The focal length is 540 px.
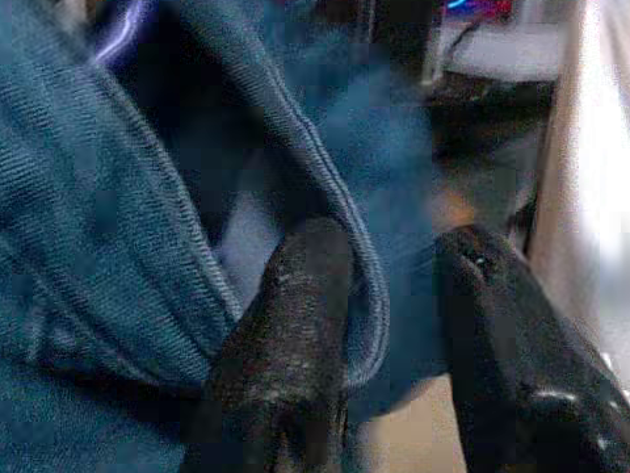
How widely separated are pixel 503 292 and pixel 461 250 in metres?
0.012

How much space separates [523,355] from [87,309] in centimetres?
6.7

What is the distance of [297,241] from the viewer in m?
0.085

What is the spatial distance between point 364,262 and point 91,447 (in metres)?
0.061

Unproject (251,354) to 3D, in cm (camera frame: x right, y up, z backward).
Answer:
(-0.7, -1.4, -6.4)

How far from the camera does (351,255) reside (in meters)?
0.091

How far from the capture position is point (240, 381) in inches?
2.43

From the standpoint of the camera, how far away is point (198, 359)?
9.4 centimetres

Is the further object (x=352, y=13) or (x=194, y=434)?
(x=352, y=13)

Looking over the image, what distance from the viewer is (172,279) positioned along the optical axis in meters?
0.093

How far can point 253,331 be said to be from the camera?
67 millimetres

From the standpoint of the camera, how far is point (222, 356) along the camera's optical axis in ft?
0.221

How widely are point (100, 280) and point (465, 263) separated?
2.30 inches

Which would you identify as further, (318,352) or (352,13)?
(352,13)

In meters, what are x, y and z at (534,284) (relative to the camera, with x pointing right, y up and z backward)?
(0.031, -0.007, -0.073)

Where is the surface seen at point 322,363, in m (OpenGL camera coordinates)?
(0.001, -0.015, -0.065)

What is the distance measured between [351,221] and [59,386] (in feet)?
0.204

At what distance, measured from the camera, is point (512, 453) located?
62 mm

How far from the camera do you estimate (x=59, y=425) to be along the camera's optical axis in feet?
0.332

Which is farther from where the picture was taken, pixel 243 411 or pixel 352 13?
pixel 352 13
